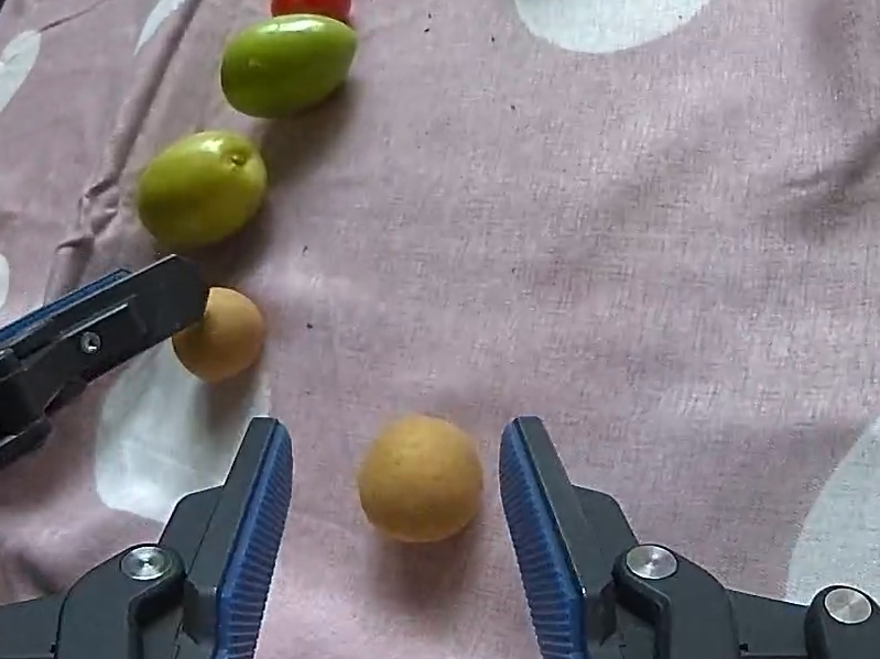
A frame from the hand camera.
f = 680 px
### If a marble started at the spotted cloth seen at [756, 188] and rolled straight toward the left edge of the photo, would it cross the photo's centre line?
yes

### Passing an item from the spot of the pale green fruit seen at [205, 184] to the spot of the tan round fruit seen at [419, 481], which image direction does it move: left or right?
right

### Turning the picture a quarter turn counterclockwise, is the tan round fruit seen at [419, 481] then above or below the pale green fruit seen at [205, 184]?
above

